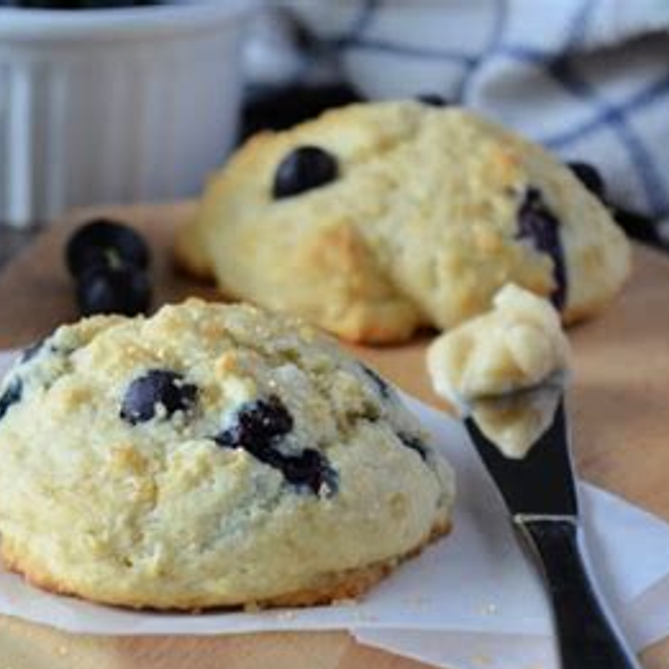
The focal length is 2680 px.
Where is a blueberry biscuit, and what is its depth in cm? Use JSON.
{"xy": [201, 465], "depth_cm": 41.8}
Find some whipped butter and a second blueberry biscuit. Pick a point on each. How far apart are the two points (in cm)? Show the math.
Whipped butter: at (506, 367), depth ≈ 49.0 cm
Second blueberry biscuit: at (403, 221), depth ≈ 53.3 cm
Offset in the image plane ≈ 3.3 cm
Depth offset = 53.3 − 49.0 = 4.3 cm
Straight-line distance = √(offset in the image plane² + depth offset²) = √(3.3² + 4.3²) = 5.4 cm
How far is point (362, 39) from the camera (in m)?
0.696
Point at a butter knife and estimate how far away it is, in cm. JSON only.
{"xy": [588, 631], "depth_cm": 40.0}
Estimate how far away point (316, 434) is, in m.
0.428
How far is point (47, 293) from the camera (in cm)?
55.9
